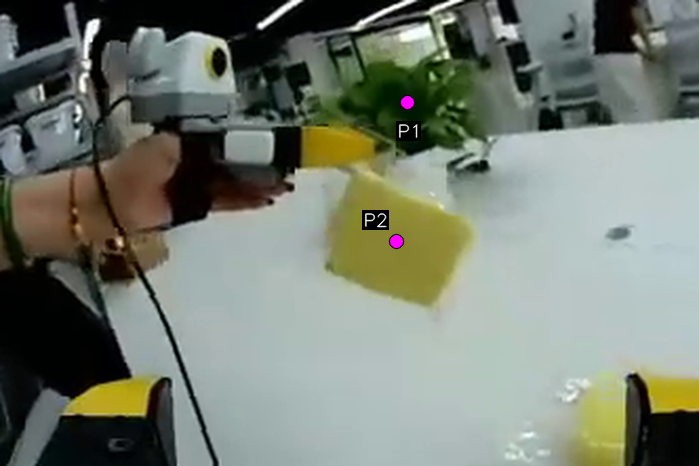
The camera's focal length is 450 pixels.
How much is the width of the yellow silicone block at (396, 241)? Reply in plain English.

My estimate is 89 mm.

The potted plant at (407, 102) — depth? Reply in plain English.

It's 844 mm away.

